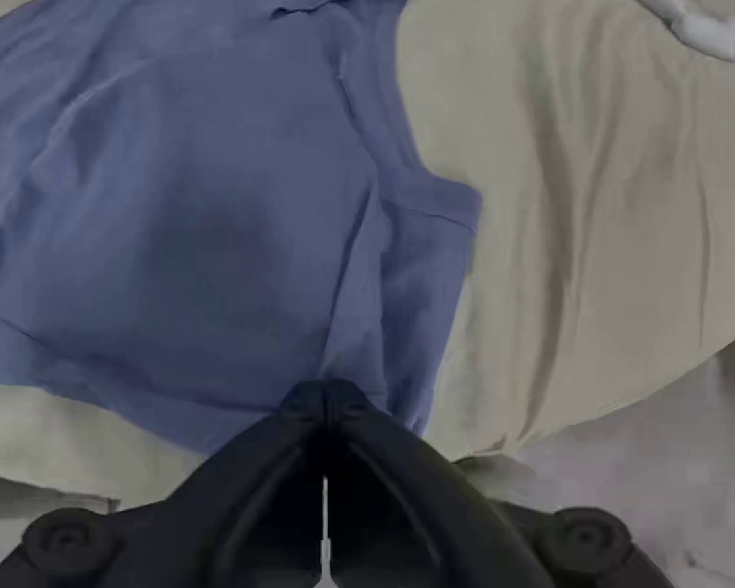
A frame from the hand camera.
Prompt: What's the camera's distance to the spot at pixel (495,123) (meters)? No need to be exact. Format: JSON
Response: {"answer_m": 0.17}

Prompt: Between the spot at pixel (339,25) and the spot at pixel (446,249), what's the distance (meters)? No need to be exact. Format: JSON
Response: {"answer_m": 0.16}

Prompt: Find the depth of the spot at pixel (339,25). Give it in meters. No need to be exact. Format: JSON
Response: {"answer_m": 0.19}

